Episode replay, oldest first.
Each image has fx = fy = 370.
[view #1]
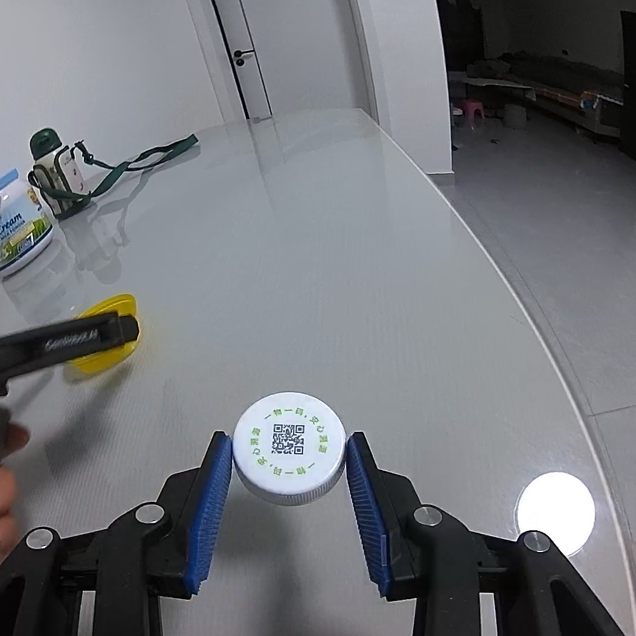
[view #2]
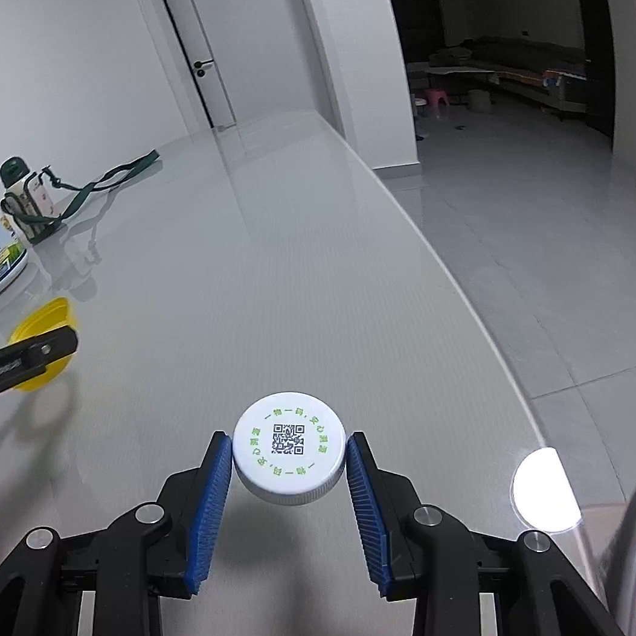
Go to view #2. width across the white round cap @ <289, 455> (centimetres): 3.6
